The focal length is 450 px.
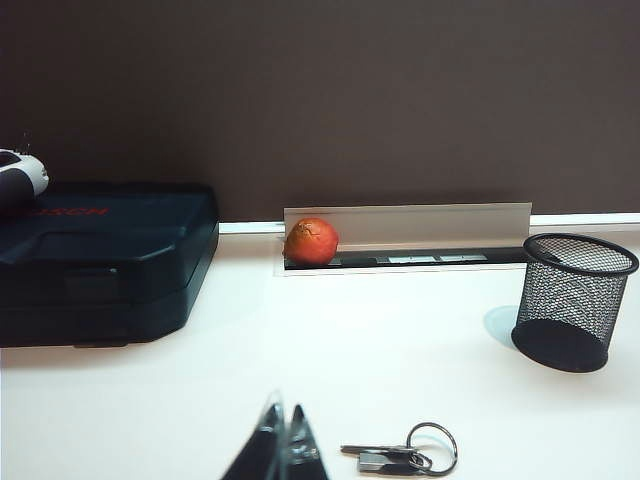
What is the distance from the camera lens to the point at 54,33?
22.38 inches

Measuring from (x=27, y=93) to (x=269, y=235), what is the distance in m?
0.369

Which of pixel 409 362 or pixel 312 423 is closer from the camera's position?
pixel 312 423

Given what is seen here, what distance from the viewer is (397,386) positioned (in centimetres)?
38.1

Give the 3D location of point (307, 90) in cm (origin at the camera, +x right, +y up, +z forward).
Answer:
(-2.9, 20.6, 62.0)

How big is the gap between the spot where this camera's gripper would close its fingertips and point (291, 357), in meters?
0.331

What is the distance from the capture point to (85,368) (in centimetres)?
40.3

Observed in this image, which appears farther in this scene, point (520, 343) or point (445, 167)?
point (445, 167)

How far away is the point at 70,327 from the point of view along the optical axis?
1.380 ft

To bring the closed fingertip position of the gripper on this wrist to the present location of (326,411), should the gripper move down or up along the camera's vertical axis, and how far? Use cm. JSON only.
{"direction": "down", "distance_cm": 9.5}

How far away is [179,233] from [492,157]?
0.467 metres

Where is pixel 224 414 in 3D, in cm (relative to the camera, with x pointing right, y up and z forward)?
(-8.0, -13.4, 35.1)

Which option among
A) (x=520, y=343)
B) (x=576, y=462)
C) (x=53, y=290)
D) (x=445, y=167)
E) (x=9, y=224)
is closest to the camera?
(x=576, y=462)

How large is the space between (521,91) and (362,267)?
338 mm

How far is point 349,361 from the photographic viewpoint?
1.349ft

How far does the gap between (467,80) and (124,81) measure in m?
0.461

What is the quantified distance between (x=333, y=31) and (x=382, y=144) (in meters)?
0.164

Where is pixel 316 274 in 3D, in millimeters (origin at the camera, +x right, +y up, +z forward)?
(-15, -43, 577)

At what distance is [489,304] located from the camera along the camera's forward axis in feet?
1.669

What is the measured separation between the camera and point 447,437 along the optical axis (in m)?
0.330

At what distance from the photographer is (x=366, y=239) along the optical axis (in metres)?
0.675

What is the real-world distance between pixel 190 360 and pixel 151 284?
0.078 meters

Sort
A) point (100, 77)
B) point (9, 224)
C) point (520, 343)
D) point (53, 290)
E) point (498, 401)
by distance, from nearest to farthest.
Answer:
point (498, 401) < point (53, 290) < point (520, 343) < point (9, 224) < point (100, 77)

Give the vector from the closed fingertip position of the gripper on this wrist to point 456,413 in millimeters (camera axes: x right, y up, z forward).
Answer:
(108, -95, 257)

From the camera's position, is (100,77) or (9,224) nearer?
(9,224)

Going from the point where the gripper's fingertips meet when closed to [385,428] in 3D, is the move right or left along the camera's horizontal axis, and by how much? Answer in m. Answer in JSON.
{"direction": "right", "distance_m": 0.051}

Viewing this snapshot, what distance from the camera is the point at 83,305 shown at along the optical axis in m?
0.412
